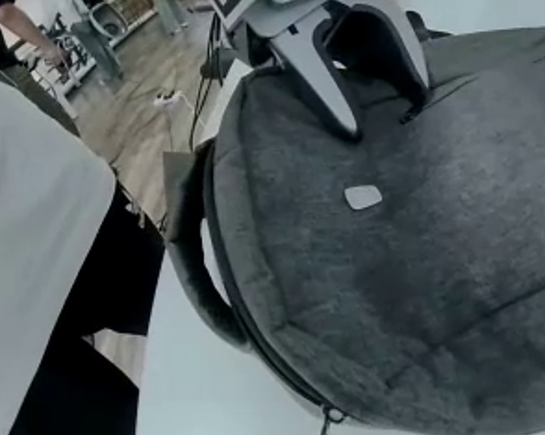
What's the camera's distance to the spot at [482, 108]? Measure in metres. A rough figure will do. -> 0.18 metres
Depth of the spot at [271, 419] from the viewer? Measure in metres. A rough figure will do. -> 0.13 metres
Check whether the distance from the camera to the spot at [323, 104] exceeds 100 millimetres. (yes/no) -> yes
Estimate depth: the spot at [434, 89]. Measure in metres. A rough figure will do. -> 0.22 metres
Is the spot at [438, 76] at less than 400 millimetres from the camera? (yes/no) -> yes
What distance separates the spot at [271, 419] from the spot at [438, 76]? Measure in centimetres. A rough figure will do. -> 30 centimetres
